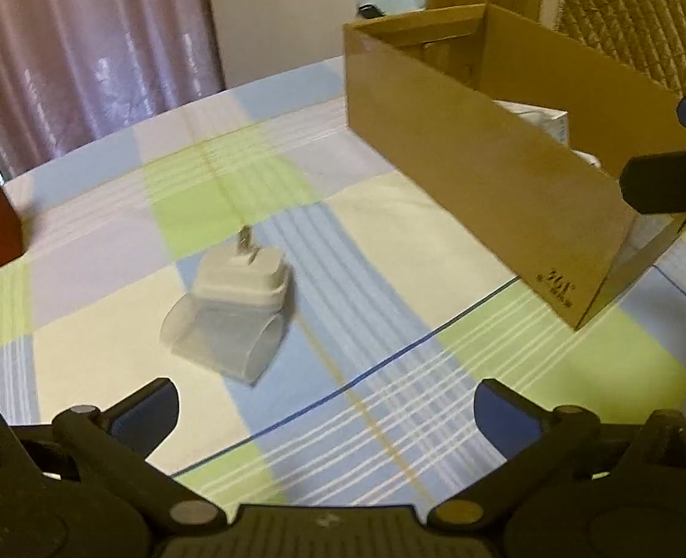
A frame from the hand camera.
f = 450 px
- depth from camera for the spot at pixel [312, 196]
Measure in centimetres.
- About 42.4 centimetres.
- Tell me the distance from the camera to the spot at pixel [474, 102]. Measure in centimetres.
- About 30.3 centimetres.
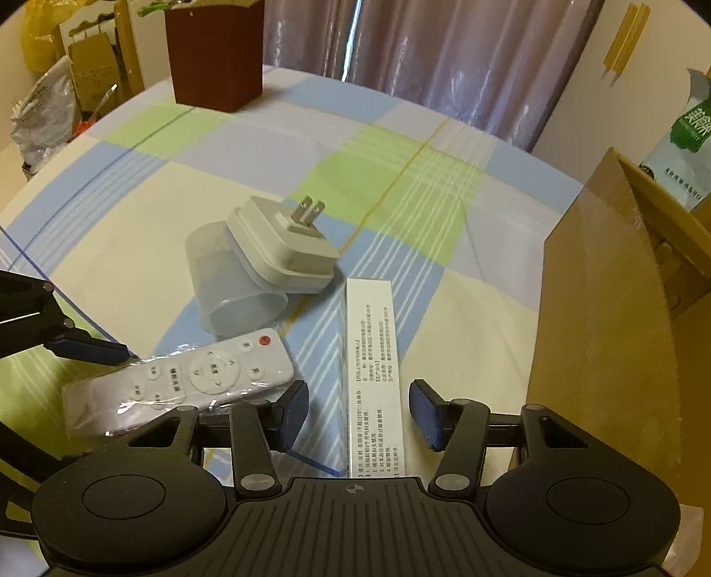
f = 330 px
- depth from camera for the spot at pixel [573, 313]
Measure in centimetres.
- About 18.6 centimetres.
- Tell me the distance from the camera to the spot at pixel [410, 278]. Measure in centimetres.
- About 24.4 centimetres.
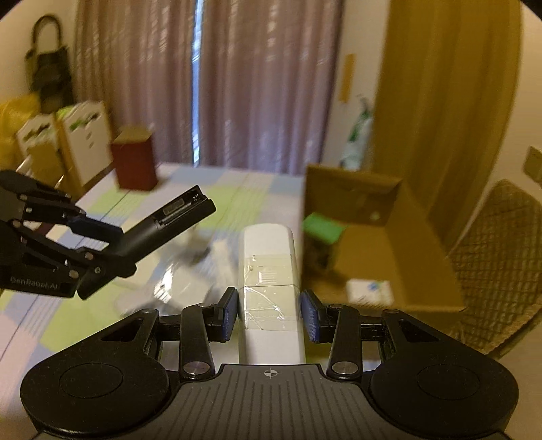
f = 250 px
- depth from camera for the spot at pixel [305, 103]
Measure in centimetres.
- About 131.4 centimetres.
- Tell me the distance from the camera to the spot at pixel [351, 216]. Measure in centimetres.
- About 54.5 centimetres.
